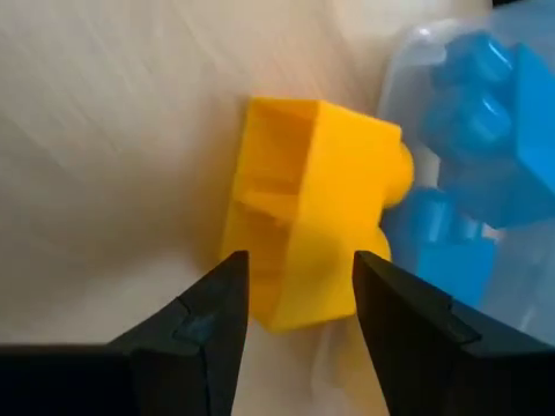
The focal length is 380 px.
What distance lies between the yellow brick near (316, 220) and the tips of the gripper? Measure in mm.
The gap from the gripper tips to the yellow brick near (316, 220) is around 16 mm.
